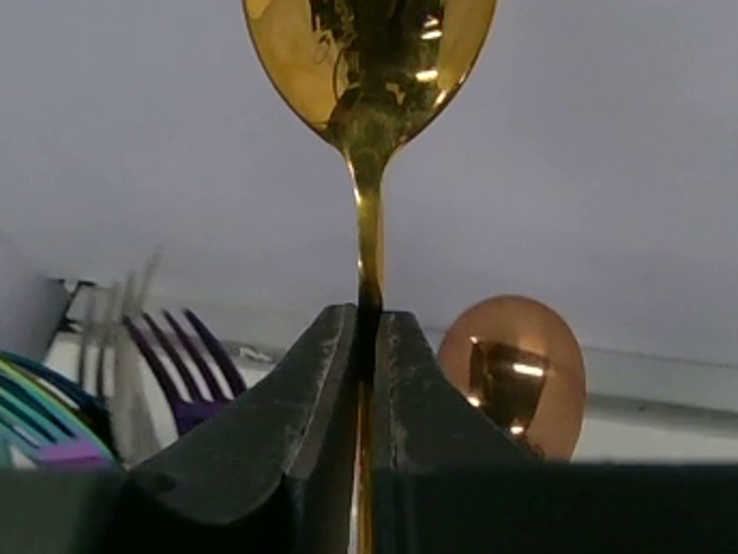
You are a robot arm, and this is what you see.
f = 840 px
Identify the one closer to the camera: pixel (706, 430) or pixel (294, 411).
pixel (294, 411)
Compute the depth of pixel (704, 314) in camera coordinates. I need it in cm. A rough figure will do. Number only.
33
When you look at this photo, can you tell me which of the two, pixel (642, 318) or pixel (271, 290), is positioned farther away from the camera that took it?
pixel (271, 290)
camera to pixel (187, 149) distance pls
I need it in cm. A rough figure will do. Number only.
33
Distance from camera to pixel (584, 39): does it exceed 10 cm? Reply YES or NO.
YES.
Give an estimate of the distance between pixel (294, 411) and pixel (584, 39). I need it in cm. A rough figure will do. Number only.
16
